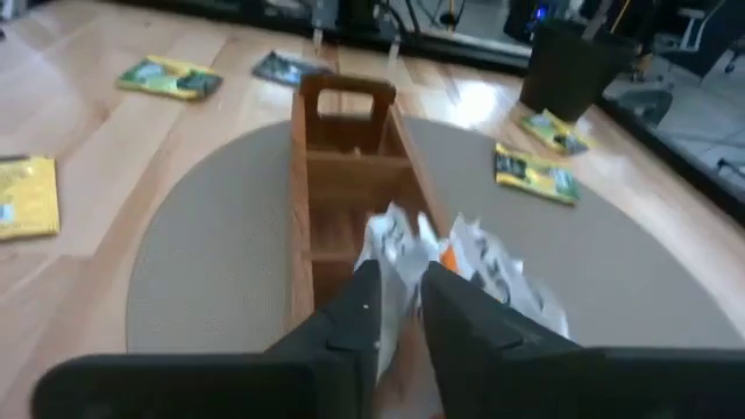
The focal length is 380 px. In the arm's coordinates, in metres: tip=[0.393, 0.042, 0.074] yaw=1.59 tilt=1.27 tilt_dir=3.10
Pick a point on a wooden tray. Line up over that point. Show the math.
Wooden tray: pixel (355, 169)
Going straight down, the gripper lands at: (399, 294)
Offset right in the picture ≈ -0.011 m
Offset up in the picture ≈ 0.118 m
Picture right, in the arm's axes = (cos(yaw), sin(yaw)) = (cos(1.59), sin(1.59)) = (-0.019, 1.000)
Picture up, in the arm's axes = (-sin(yaw), cos(yaw)) = (-1.000, -0.019)
Move = offset right · picture right + offset up · picture up = -0.011 · (-0.019, 1.000) + 0.118 · (-1.000, -0.019) = (-0.118, -0.013) m
Target = tip + move = (0.393, 0.042) + (-0.118, -0.013) = (0.275, 0.029) m
Length of the move = √((-0.118)² + (-0.013)²) = 0.119 m
Lined up to begin with (within 0.02 m)? 0.119 ≥ 0.02, so no
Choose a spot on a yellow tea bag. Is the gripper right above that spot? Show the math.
Yellow tea bag: pixel (29, 210)
Going straight down, the gripper lands at: (399, 294)
Offset right in the picture ≈ -0.181 m
Offset up in the picture ≈ 0.085 m
Picture right, in the arm's axes = (cos(yaw), sin(yaw)) = (cos(1.59), sin(1.59)) = (-0.019, 1.000)
Picture up, in the arm's axes = (-sin(yaw), cos(yaw)) = (-1.000, -0.019)
Move = offset right · picture right + offset up · picture up = -0.181 · (-0.019, 1.000) + 0.085 · (-1.000, -0.019) = (-0.082, -0.183) m
Target = tip + move = (0.393, 0.042) + (-0.082, -0.183) = (0.311, -0.141) m
Length of the move = √((-0.082)² + (-0.183)²) = 0.201 m
Lined up (within 0.02 m)? 0.201 ≥ 0.02, so no
